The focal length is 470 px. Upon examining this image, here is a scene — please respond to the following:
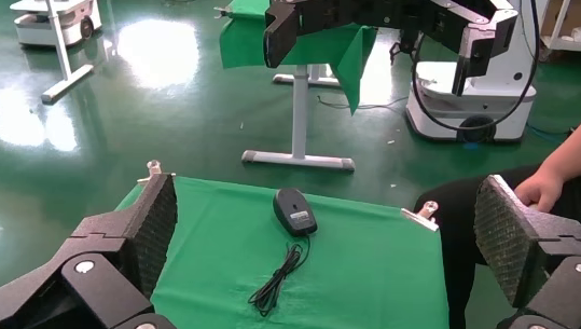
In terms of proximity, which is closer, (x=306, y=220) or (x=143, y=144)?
(x=306, y=220)

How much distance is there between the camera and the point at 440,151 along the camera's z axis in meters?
2.64

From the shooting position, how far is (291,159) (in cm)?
244.7

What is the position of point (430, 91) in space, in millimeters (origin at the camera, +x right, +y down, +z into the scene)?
(769, -402, 2558)

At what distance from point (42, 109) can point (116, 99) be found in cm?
44.9

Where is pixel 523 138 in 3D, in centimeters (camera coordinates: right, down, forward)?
(138.3, -15.4, 275.2)

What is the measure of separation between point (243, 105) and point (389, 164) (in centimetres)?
109.2

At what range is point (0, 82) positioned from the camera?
326.5 cm

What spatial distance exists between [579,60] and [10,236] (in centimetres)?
427.4

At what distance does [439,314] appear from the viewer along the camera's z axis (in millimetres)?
703

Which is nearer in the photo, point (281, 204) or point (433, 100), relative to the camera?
point (281, 204)

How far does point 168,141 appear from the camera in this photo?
268.3 cm

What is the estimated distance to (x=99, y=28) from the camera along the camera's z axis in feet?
14.04

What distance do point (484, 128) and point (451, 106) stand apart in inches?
8.61

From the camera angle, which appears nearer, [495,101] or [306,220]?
[306,220]

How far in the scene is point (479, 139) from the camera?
8.810 ft

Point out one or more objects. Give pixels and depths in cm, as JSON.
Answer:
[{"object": "small black oval mouse", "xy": [293, 211], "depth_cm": 85.3}]

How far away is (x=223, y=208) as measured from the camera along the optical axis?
896 millimetres
